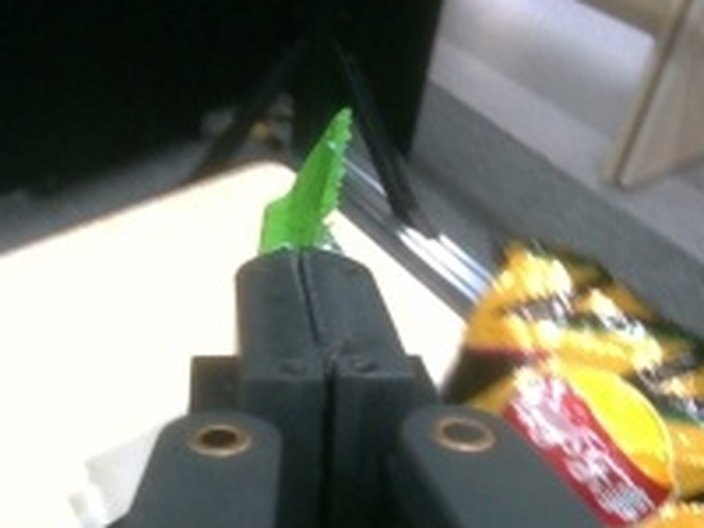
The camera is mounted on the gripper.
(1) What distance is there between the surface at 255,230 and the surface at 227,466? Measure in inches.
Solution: 20.6 inches.
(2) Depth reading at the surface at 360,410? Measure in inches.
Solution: 3.1 inches.
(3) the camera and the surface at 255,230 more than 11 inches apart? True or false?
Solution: True.
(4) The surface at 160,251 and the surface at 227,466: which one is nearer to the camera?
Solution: The surface at 227,466.
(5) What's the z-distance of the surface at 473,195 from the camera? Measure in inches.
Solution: 66.2 inches.
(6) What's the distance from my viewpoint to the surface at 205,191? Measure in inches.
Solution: 24.1 inches.
